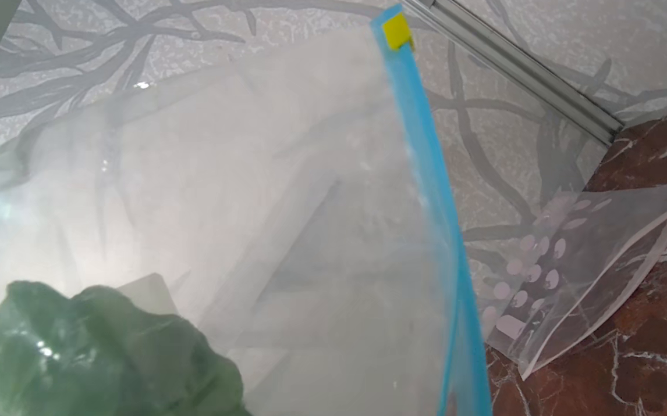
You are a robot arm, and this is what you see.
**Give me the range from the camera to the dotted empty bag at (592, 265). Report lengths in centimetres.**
I'd estimate 43.7 cm.

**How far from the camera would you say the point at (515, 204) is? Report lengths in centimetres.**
It's roughly 68.9 cm from the lens.

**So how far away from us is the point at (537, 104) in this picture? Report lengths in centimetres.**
That's 69.3 cm.

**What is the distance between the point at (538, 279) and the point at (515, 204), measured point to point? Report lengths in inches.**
Estimated: 7.5 in.

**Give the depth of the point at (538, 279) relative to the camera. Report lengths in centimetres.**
It's 53.0 cm away.

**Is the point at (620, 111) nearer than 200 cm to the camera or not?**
Yep

